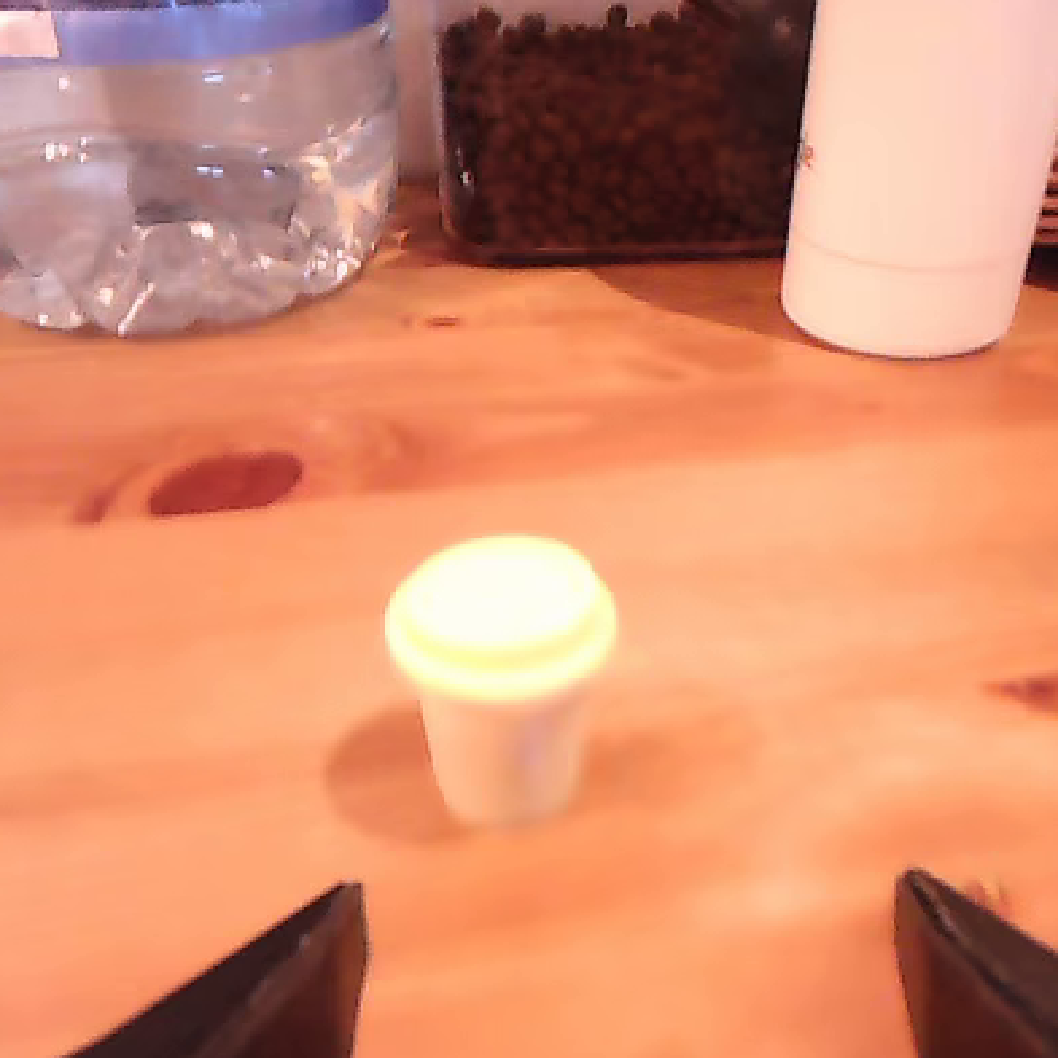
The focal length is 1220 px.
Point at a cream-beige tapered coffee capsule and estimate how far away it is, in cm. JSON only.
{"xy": [499, 628], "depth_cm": 18.3}
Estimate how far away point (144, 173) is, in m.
0.33
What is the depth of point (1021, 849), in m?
0.20
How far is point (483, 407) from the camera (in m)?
0.33
